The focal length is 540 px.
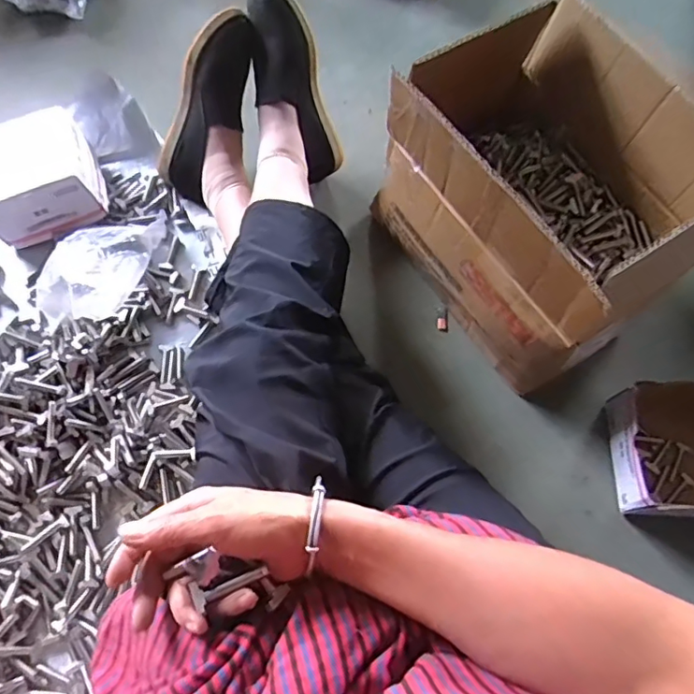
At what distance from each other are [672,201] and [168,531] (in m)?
0.635

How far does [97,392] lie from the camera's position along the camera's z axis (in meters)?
0.675

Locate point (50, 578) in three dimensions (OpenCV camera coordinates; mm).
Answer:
(-337, 264, 609)

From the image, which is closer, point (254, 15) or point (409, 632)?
point (409, 632)

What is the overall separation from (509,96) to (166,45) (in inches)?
22.99

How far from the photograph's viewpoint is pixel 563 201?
0.686 meters

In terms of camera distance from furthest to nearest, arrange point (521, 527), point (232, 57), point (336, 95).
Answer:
point (336, 95)
point (232, 57)
point (521, 527)

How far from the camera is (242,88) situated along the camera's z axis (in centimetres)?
75.7

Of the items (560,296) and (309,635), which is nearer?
(309,635)

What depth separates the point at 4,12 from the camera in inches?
37.58

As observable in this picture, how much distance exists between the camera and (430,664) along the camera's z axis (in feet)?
1.068

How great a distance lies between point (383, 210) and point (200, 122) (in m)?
0.271

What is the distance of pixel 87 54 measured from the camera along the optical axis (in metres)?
0.931

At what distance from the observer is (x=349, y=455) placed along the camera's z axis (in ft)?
1.579

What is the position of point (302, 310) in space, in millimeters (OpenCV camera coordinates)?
(-42, -34, 514)

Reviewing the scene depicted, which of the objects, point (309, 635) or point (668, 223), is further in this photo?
point (668, 223)

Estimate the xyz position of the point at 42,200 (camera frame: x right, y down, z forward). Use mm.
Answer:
(-405, -194, 719)

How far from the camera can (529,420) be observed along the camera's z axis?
70.3 cm

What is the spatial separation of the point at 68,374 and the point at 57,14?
672 mm

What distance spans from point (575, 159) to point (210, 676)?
684 millimetres

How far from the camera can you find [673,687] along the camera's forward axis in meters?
0.272

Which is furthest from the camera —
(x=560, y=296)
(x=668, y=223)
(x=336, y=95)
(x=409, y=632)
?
(x=336, y=95)

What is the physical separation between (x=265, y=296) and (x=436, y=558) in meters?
0.292
